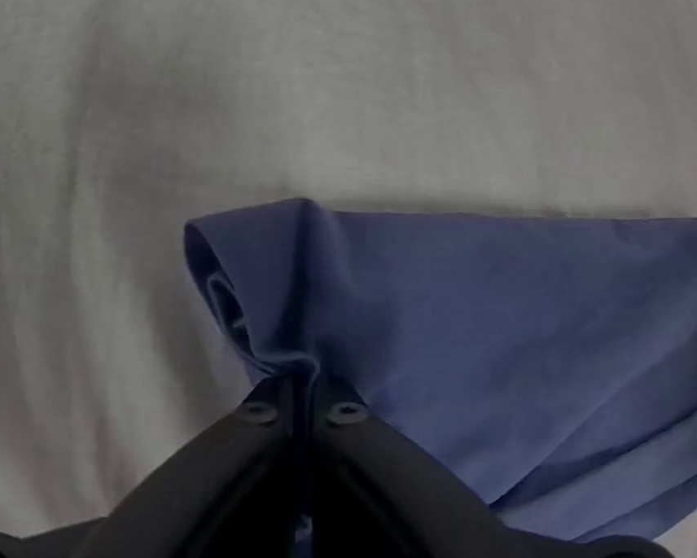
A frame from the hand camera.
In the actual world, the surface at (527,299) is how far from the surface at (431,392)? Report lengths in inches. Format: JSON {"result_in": 1.9}
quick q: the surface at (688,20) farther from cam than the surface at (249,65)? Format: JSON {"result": true}
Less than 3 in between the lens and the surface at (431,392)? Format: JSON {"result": false}
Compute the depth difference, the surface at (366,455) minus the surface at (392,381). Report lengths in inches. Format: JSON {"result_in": -2.2}
